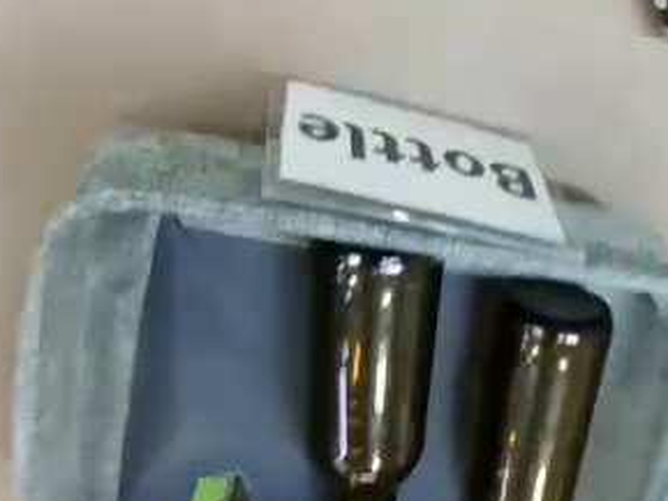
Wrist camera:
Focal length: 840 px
If I'm looking through this camera, how far away is the spot at (x=167, y=195), in cm? Answer in JSON.
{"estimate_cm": 26.8}
Is the spot at (x=454, y=33) located more distant from the camera compared to the spot at (x=442, y=232)? Answer in JSON.
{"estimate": true}
camera to the spot at (x=609, y=481) distance pls
Report lengths in cm. Answer in JSON.
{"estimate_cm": 40.4}
